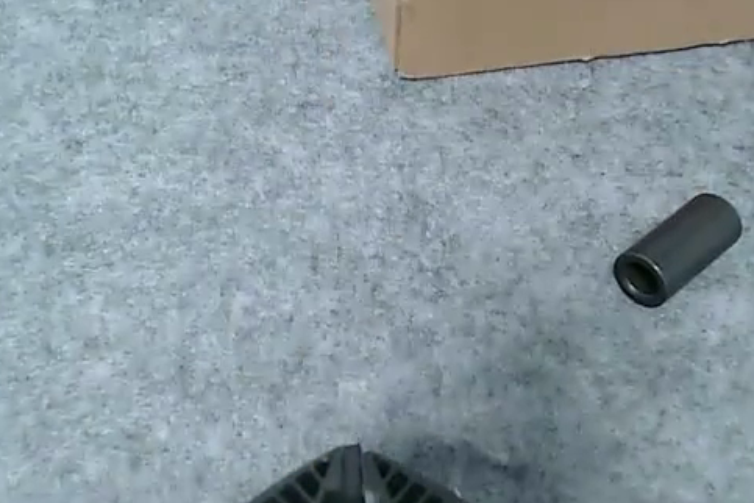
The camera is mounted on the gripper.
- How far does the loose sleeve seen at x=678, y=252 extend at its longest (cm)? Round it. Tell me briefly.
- Along its longest axis, the loose sleeve seen at x=678, y=252 measures 4 centimetres.
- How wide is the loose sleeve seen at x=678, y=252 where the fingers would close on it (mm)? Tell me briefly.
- The true width of the loose sleeve seen at x=678, y=252 is 17 millimetres.
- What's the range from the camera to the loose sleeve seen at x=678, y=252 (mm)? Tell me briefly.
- The range from the camera to the loose sleeve seen at x=678, y=252 is 193 millimetres.
